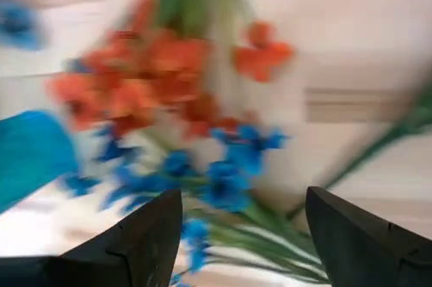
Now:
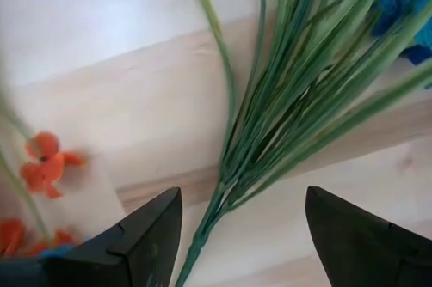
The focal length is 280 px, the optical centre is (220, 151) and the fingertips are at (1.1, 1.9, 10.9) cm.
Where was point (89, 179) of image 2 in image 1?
[288, 73]
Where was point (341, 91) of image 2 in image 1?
out of view
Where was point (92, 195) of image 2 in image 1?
[283, 89]
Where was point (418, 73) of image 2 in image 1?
out of view
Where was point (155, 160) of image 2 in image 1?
[352, 71]
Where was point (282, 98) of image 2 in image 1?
out of view
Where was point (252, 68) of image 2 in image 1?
out of view
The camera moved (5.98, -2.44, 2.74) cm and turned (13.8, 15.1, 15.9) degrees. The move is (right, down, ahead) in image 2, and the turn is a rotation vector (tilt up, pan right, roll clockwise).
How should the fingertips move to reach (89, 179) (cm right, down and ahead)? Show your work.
Same point in image 1: (288, 73)
Lens distortion: small
With the camera's turn undone = (288, 73) rotated by (-13.8, -15.1, -15.9) degrees = (199, 138)
Disparity in x = 199 - 89 = 110 px
Pixels from centre = 199 - 220 = -21 px
Depth = (focal length × move right - pixels from centre × move ahead) / disparity = (280 × 5.98 - (-21) × 2.74) / 110 = (1674.4 - (-57.54)) / 110 = 1731.94 / 110 = 15.7 cm
Right of the camera = (x - centre x) × depth / focal length = (89 - 220) × 15.7 / 280 = -7.3 cm
Down from the camera = (y - centre y) × depth / focal length = (179 - 151) × 15.7 / 280 = 1.6 cm
From the fingertips = (right, down, depth) - fingertips = (-7.3, 1.6, 15.7) - (1.1, 1.9, 10.9) = (-8.4, -0.3, 4.8) cm
Between the fingers? no
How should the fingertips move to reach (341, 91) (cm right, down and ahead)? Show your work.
Same point in image 1: out of view, so can't triangulate
Depth by eye ≈ 13.9 cm
Right of the camera = (x - centre x) × depth / focal length = (341 - 220) × 13.9 / 280 = 6.0 cm
Down from the camera = (y - centre y) × depth / focal length = (91 - 151) × 13.9 / 280 = -3.0 cm
From the fingertips = (right, down, depth) - fingertips = (6.0, -3.0, 13.9) - (1.1, 1.9, 10.9) = (4.9, -4.9, 3.0) cm
Between the fingers? no
